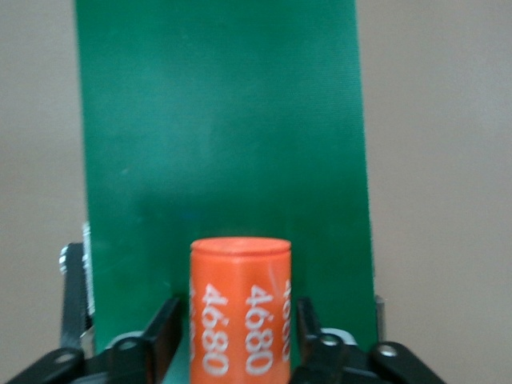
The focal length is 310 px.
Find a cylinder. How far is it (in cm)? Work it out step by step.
Location: (241, 321)
Endpoints: (190, 310), (290, 310)
Span in pixels = 290 - 190 = 100 px
Real span ~ 4.5 cm
Distance from the camera = focal length * real span / span in pixels = 310 * 4.5 / 100 = 13.9 cm
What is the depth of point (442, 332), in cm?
25.7
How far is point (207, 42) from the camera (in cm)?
16.5
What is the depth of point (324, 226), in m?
0.171
